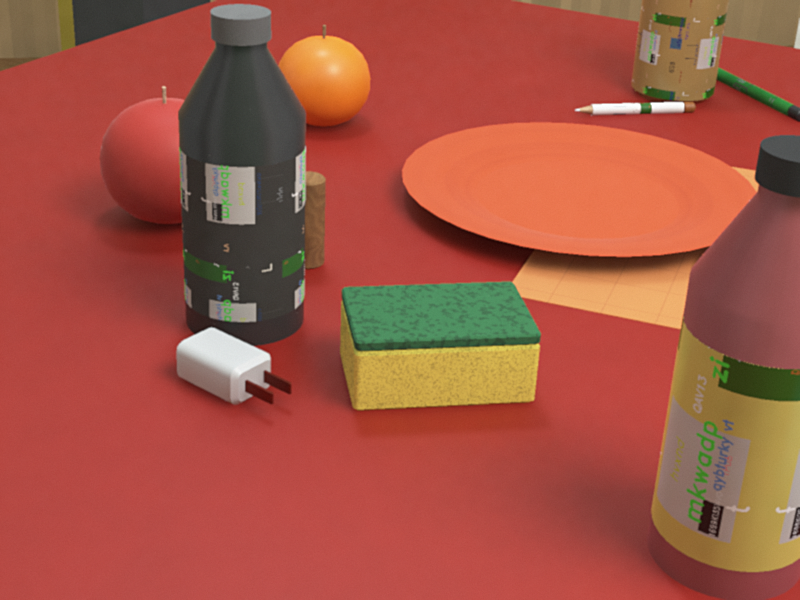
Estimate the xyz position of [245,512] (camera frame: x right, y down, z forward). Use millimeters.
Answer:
(-67, 92, 552)

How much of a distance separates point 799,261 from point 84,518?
31.0 cm

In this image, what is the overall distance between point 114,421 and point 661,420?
0.27 m

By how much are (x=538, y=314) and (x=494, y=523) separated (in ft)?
0.66

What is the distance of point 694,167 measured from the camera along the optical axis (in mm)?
918

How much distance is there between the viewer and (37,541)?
529mm

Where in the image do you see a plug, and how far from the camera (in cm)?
[228,367], 62.1 cm

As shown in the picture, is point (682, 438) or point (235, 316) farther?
point (235, 316)

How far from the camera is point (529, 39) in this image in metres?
1.25

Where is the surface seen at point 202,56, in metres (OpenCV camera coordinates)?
(-0.179, -0.220, 1.155)

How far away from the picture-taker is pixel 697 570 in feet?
1.69

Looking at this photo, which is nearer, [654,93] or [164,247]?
[164,247]

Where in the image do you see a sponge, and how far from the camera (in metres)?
(438, 345), 0.617 metres

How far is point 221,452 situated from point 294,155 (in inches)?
6.23

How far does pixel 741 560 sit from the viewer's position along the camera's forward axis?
1.655ft

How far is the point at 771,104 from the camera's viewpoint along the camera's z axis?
1.08m

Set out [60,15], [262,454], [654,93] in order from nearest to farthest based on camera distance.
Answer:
[262,454] → [654,93] → [60,15]

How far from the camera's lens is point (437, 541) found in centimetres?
54.0

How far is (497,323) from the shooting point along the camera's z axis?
63.2 cm
